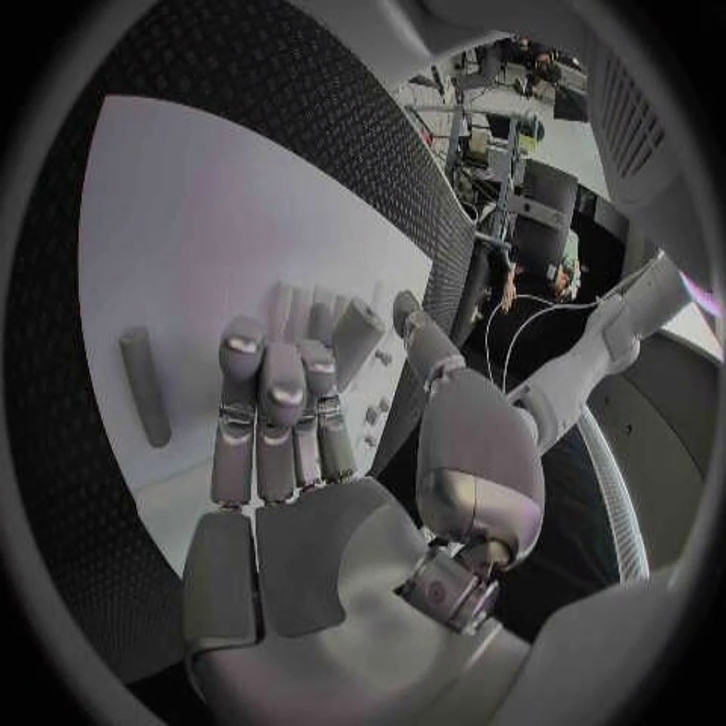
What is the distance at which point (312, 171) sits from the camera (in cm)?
11.3

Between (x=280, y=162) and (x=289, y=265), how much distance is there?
0.054 meters

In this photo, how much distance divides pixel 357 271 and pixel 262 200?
10.5 centimetres

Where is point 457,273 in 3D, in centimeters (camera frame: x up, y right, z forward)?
(20.4, 28.3, 51.9)

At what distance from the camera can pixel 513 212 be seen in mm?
803

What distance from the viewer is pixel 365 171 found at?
149 mm

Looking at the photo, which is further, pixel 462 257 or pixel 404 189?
pixel 462 257

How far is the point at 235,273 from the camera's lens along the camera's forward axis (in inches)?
3.93

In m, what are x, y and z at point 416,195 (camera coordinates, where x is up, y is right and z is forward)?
(0.176, 0.077, 0.229)

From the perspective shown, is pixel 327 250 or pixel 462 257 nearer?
pixel 327 250

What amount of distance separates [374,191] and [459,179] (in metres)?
1.361

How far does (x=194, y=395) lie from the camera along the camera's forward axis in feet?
0.333

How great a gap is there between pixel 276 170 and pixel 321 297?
0.084 meters

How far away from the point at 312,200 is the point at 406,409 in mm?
469

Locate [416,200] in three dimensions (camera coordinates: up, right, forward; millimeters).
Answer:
(173, 78, 232)

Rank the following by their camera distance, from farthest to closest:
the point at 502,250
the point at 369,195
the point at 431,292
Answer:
the point at 502,250 → the point at 431,292 → the point at 369,195

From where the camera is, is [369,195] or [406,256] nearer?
[369,195]

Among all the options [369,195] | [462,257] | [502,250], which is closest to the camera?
[369,195]

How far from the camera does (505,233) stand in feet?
3.166

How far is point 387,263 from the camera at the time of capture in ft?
0.732

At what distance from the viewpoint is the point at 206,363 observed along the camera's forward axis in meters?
0.103

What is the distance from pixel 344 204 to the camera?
0.476 ft

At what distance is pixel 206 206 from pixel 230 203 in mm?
13
